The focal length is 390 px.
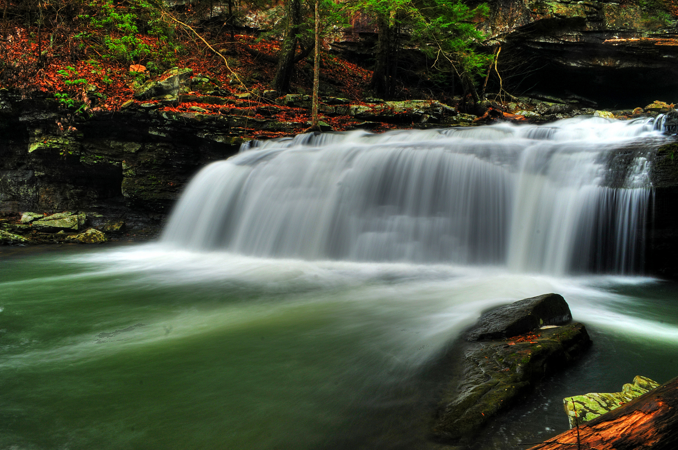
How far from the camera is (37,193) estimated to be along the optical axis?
10.2m

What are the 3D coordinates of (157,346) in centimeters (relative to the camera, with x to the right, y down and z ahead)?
(-160, 107, 338)

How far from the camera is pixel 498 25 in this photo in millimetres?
15896

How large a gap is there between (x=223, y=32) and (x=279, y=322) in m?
15.7

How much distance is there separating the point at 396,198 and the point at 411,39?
414 inches

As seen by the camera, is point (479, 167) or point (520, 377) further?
point (479, 167)

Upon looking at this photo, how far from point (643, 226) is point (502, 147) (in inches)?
110

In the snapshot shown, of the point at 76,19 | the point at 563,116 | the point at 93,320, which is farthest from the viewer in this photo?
the point at 563,116

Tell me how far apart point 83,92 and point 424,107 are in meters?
9.38

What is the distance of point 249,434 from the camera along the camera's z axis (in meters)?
2.19

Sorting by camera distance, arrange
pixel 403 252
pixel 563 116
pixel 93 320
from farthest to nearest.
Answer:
pixel 563 116
pixel 403 252
pixel 93 320

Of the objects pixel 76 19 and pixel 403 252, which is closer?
pixel 403 252

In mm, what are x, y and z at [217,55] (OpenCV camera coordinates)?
(-4448, -6189, 14148)

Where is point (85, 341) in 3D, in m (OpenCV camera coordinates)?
(-2.31, 1.06, 3.49)

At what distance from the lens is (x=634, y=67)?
50.6ft

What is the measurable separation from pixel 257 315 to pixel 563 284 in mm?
4412

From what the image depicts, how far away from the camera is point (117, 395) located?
257cm

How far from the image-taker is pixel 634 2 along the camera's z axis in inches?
579

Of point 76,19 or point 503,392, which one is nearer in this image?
point 503,392

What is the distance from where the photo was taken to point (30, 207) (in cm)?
1017

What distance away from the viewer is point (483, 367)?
2.69 metres

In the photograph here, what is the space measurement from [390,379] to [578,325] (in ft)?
5.55

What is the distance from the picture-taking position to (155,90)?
10188 mm
